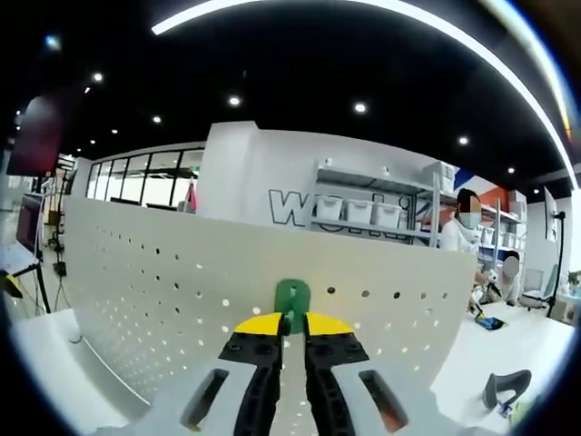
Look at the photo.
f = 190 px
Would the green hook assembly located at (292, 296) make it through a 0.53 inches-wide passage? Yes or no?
No.
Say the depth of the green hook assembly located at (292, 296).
About 5.1 inches.
